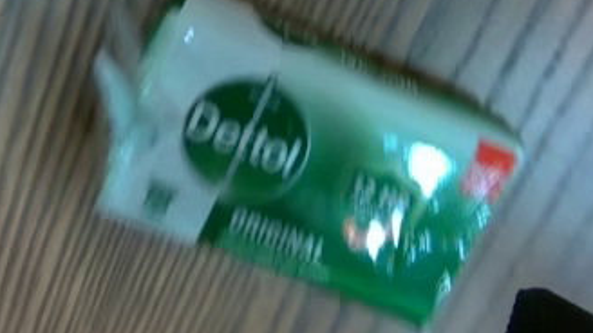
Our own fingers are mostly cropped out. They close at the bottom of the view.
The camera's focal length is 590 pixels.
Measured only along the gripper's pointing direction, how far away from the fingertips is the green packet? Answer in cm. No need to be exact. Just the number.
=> 4
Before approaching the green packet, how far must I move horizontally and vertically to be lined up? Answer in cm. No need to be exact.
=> 2 to the right and 1 up
